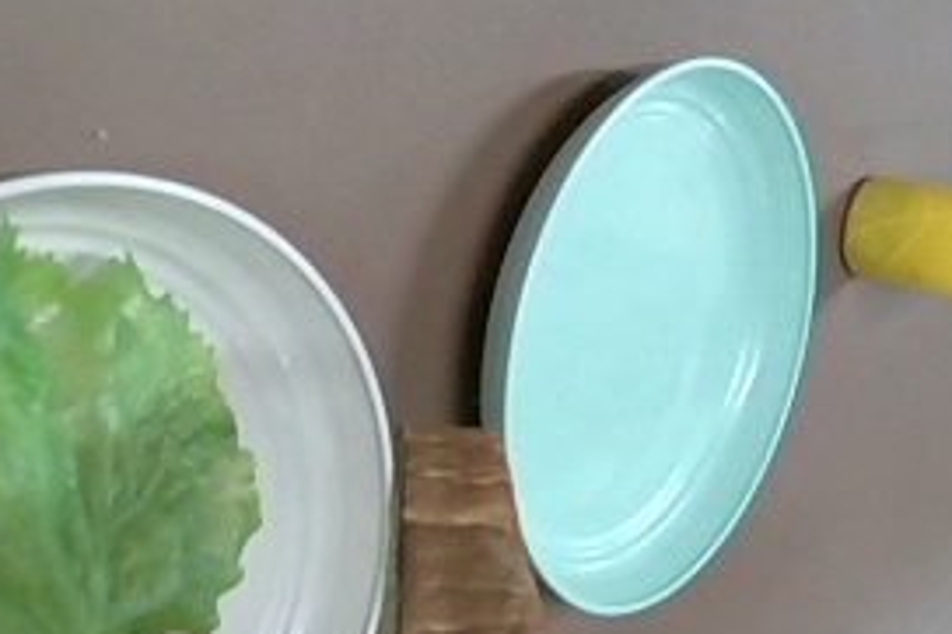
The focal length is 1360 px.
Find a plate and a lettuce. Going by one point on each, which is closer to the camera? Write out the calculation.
Plate: pixel (656, 281), depth ≈ 51.4 cm
Lettuce: pixel (26, 506), depth ≈ 25.9 cm
Depths: 25.9 < 51.4
Closer: lettuce
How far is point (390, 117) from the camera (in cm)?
38.6
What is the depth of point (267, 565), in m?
0.382
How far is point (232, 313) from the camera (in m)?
0.342
